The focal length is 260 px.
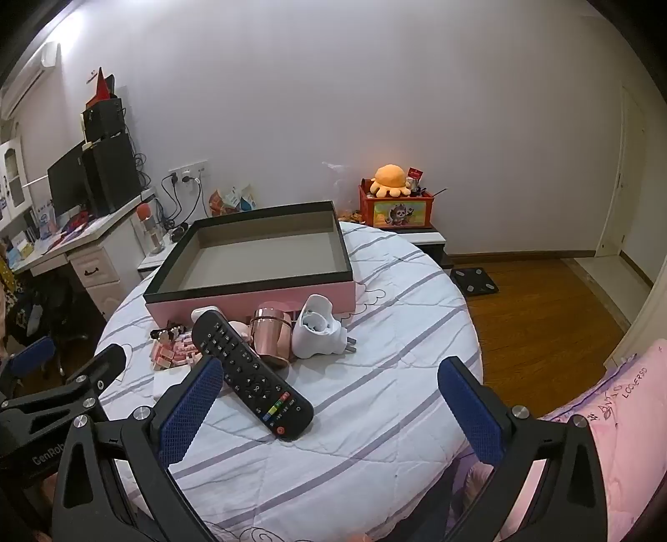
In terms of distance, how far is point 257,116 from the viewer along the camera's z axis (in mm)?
1001

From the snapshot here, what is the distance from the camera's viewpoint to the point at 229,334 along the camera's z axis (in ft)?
0.759

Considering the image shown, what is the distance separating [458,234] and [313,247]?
1.351 metres

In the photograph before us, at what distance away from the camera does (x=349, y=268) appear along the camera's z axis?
0.302m

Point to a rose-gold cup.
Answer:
(272, 333)

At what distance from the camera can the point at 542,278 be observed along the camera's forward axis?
1.464 metres

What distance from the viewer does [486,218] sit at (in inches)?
55.01

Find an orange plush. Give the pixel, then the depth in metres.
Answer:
(390, 179), 1.061 metres

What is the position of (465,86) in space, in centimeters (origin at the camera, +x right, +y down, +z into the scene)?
(72.1, -104.5, 90.2)

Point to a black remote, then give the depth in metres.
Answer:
[250, 371], 0.217 metres

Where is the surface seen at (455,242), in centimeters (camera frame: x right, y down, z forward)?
(81.1, -27.9, 149.4)

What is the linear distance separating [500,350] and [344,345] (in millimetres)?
1199

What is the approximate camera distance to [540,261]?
1.636 metres

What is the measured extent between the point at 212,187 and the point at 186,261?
982mm

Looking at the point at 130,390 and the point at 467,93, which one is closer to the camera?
the point at 130,390

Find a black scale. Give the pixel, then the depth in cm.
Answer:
(475, 281), 144.1 cm

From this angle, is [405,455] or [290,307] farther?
[290,307]

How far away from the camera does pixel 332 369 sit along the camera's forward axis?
254 millimetres

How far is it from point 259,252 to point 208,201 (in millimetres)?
1030

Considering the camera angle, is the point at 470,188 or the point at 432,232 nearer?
the point at 432,232

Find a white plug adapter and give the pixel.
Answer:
[318, 329]

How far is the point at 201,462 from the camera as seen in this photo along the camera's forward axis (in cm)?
17.0
